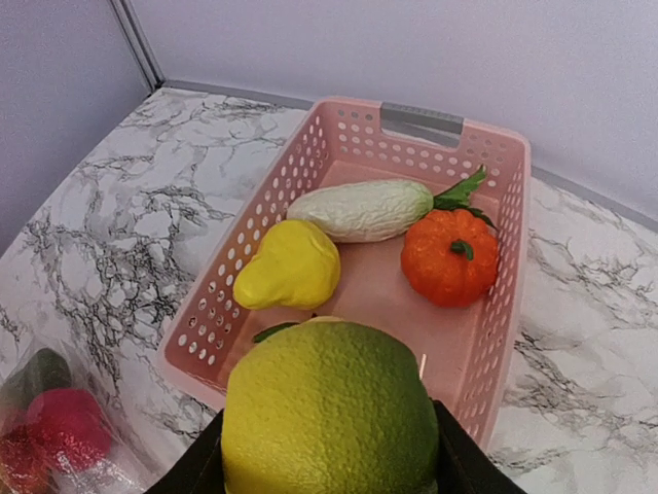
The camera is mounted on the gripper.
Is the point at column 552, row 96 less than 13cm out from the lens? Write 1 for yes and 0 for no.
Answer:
0
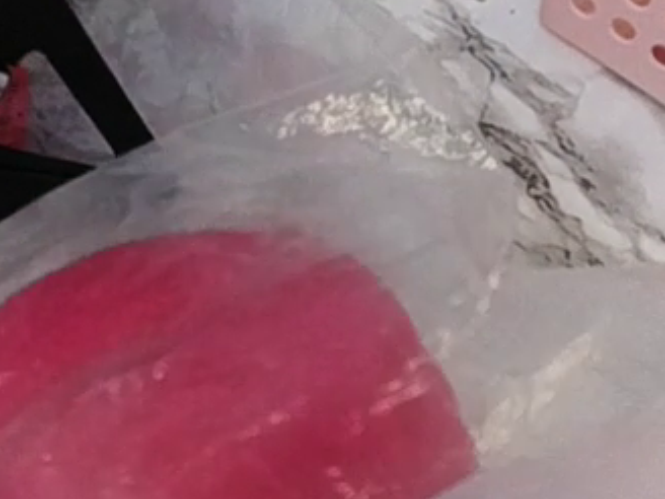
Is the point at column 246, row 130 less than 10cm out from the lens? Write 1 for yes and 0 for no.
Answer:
0
